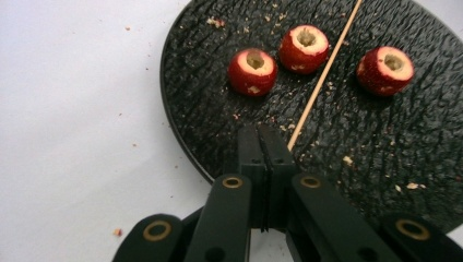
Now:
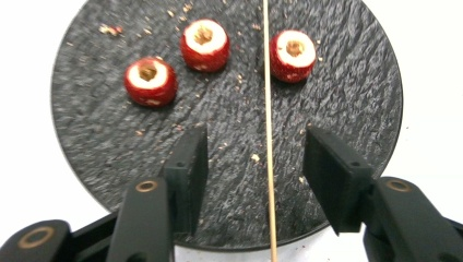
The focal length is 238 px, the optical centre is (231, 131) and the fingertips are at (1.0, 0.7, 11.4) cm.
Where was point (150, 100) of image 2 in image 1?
[252, 88]
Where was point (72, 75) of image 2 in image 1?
[180, 54]
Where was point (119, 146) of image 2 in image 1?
[217, 125]
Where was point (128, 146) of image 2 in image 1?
[225, 127]
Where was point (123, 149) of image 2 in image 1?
[221, 128]
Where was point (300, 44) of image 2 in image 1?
[397, 60]
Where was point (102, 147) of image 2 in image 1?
[202, 123]
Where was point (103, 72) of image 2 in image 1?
[205, 57]
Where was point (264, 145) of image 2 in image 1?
[355, 150]
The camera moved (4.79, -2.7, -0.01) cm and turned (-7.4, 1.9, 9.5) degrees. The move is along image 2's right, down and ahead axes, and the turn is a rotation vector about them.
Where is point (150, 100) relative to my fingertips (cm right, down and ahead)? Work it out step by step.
In image 1: (252, 88)
Lens distortion: small
Corrected for the turn = (252, 88) rotated by (7.4, -1.9, -9.5) degrees = (234, 53)
Parallax in x = 234 - 150 = 84 px
Pixels from centre = 234 - 231 = 3 px
Depth = (focal length · move right - pixels from centre · move ahead) / parallax = (238 · 4.79 - 3 · (-0.01)) / 84 = (1140.02 - (-0.03)) / 84 = 1140.05 / 84 = 13.6 cm
Right of the camera = (x - centre x) · depth / focal length = (150 - 231) · 13.6 / 238 = -4.6 cm
Down from the camera = (y - centre y) · depth / focal length = (100 - 131) · 13.6 / 238 = -1.8 cm
From the fingertips = (right, down, depth) - fingertips = (-4.6, -1.8, 13.6) - (1.0, 0.7, 11.4) = (-5.6, -2.5, 2.2) cm
Would closing now pinch that exact spot? no
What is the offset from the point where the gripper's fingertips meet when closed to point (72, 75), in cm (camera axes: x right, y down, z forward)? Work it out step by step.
In image 1: (180, 54)
Lens distortion: small
Corrected for the turn = (180, 54) rotated by (7.4, -1.9, -9.5) degrees = (154, 29)
Parallax in x = 154 - 72 = 82 px
Pixels from centre = 154 - 231 = -77 px
Depth = (focal length · move right - pixels from centre · move ahead) / parallax = (238 · 4.79 - (-77) · (-0.01)) / 82 = (1140.02 - 0.77) / 82 = 1139.25 / 82 = 13.9 cm
Right of the camera = (x - centre x) · depth / focal length = (72 - 231) · 13.9 / 238 = -9.3 cm
Down from the camera = (y - centre y) · depth / focal length = (75 - 131) · 13.9 / 238 = -3.3 cm
From the fingertips = (right, down, depth) - fingertips = (-9.3, -3.3, 13.9) - (1.0, 0.7, 11.4) = (-10.3, -4.0, 2.5) cm
Would closing now pinch that exact spot? no
